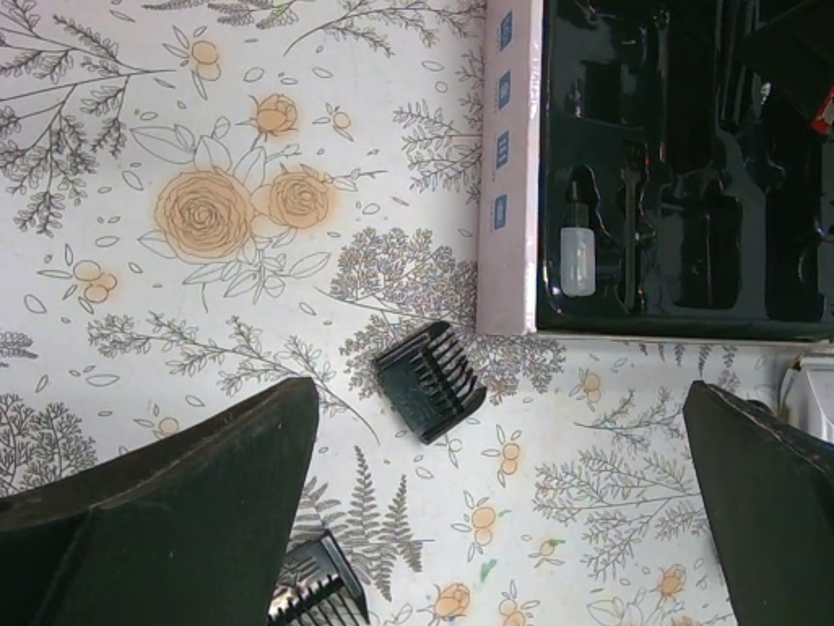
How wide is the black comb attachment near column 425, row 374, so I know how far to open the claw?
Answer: 4.3 centimeters
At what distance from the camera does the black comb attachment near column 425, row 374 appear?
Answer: 30.9 centimeters
